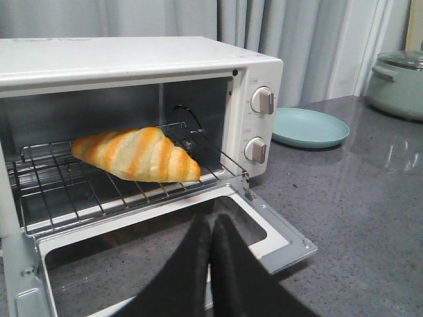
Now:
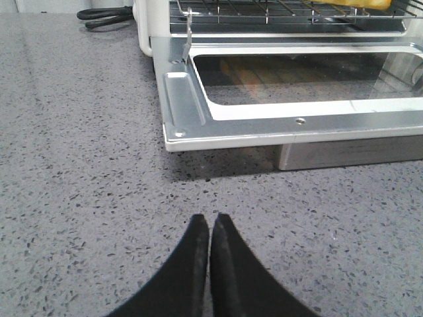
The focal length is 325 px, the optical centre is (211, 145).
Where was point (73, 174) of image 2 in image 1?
out of view
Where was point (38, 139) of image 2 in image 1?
out of view
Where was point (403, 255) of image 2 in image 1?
out of view
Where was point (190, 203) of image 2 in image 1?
out of view
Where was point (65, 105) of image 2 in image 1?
out of view
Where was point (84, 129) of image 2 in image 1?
out of view
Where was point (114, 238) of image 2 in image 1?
out of view
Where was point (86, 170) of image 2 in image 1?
out of view
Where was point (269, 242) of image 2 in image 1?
out of view
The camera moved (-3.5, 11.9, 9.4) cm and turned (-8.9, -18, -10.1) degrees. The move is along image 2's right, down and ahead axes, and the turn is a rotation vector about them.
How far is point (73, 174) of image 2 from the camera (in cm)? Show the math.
Match in image 1: out of view, so can't triangulate
Estimated depth ≈ 20.4 cm
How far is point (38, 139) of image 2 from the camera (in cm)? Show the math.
Match in image 1: out of view, so can't triangulate
Estimated depth ≈ 23.4 cm
